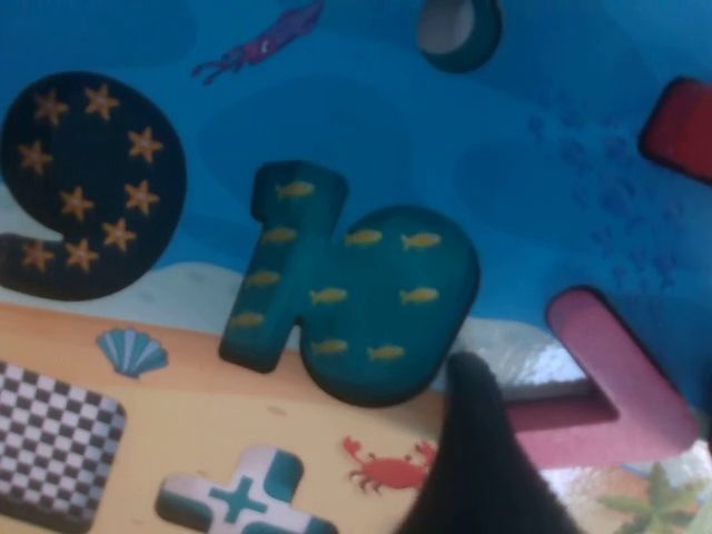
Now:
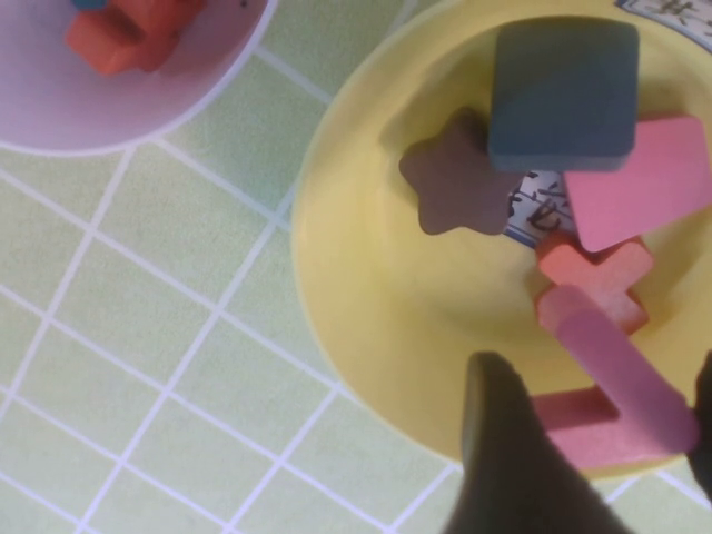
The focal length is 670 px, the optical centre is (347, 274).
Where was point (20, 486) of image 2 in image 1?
out of view
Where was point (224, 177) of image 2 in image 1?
out of view
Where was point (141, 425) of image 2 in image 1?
out of view
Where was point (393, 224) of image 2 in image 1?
out of view
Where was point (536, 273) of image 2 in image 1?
out of view
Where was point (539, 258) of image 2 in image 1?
out of view
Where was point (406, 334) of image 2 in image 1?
out of view
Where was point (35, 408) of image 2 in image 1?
out of view
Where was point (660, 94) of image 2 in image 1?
out of view
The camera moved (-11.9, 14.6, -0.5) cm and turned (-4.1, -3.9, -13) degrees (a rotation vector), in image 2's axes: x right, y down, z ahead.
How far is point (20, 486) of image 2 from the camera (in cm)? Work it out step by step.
Same point in image 1: out of view, so can't triangulate
Depth ~ 27.3 cm
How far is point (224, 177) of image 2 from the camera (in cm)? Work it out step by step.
Same point in image 1: out of view, so can't triangulate
Depth ~ 20.7 cm
